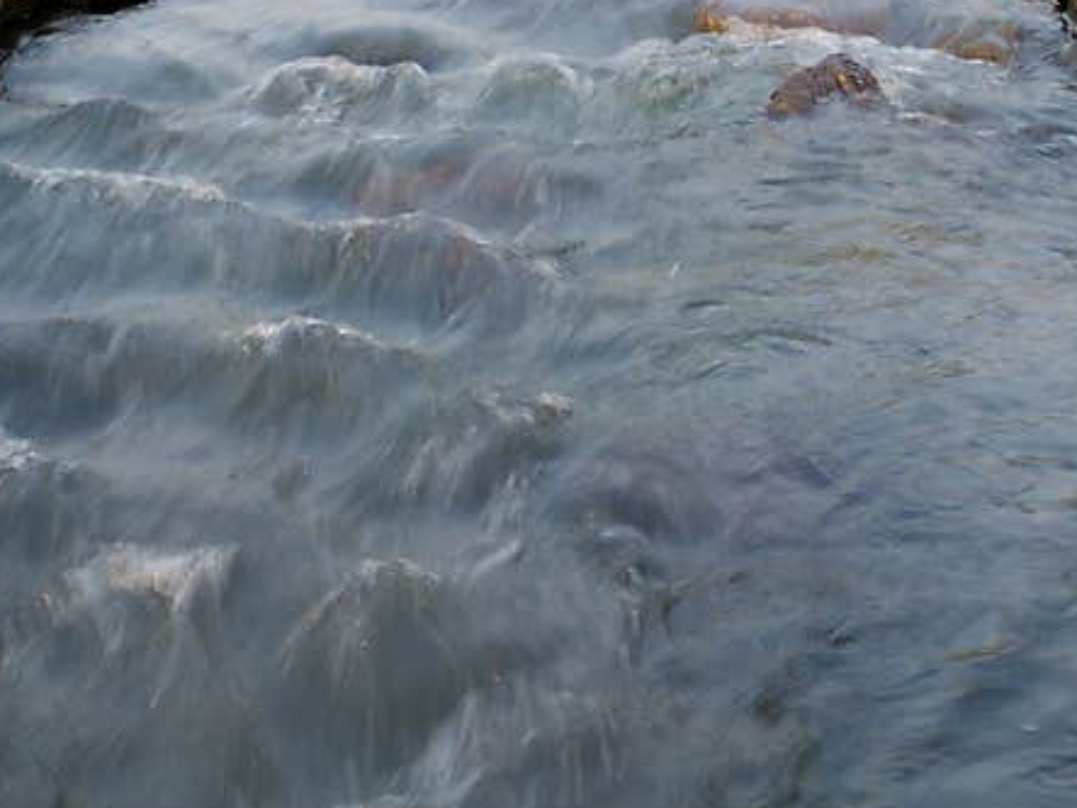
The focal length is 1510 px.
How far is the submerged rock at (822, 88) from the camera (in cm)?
457.4
